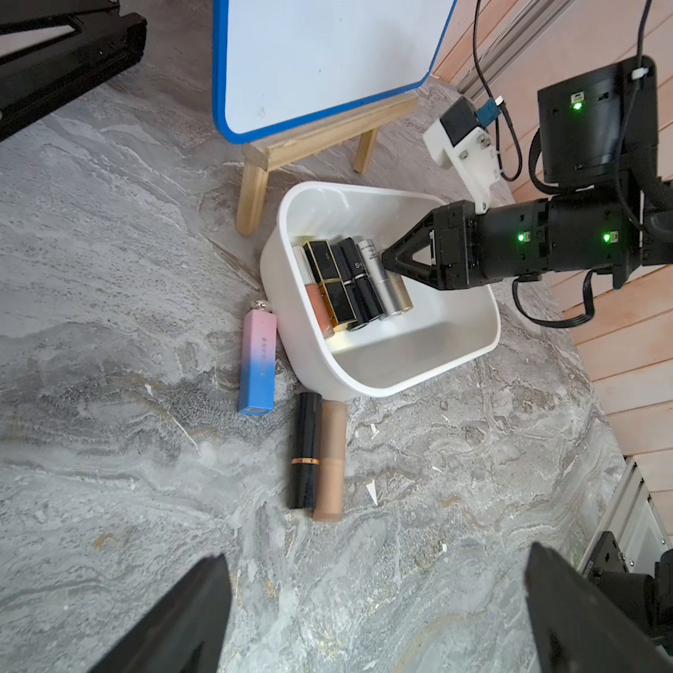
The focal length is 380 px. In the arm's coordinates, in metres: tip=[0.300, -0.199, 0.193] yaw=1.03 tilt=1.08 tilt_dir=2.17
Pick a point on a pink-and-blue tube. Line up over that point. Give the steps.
Pink-and-blue tube: at (258, 361)
Where the gripper would land: (187, 560)
Error right in the picture ~ 0.016 m
Error up in the picture ~ 0.115 m
Picture right, in the arm's axes = (cos(yaw), sin(yaw)) = (cos(1.03), sin(1.03)) = (0.515, 0.857)
Picture up, in the arm's axes = (-sin(yaw), cos(yaw)) = (-0.857, 0.515)
Move = error right * picture right + error up * picture up = 0.016 * (0.515, 0.857) + 0.115 * (-0.857, 0.515) = (-0.090, 0.073) m
Target = tip + move = (0.300, -0.199) + (-0.090, 0.073) = (0.210, -0.126) m
Distance to move = sqrt((-0.090)**2 + 0.073**2) = 0.116 m
Lined up already (within 0.02 m)? 0.116 >= 0.02, so no
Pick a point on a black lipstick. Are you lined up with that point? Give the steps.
Black lipstick: at (305, 449)
Where the gripper would land: (187, 560)
Error right in the picture ~ 0.060 m
Error up in the picture ~ 0.065 m
Picture right, in the arm's axes = (cos(yaw), sin(yaw)) = (cos(1.03), sin(1.03)) = (0.515, 0.857)
Picture up, in the arm's axes = (-sin(yaw), cos(yaw)) = (-0.857, 0.515)
Move = error right * picture right + error up * picture up = 0.060 * (0.515, 0.857) + 0.065 * (-0.857, 0.515) = (-0.025, 0.085) m
Target = tip + move = (0.300, -0.199) + (-0.025, 0.085) = (0.275, -0.114) m
Distance to move = sqrt((-0.025)**2 + 0.085**2) = 0.089 m
Lined up (within 0.02 m)? 0.089 >= 0.02, so no
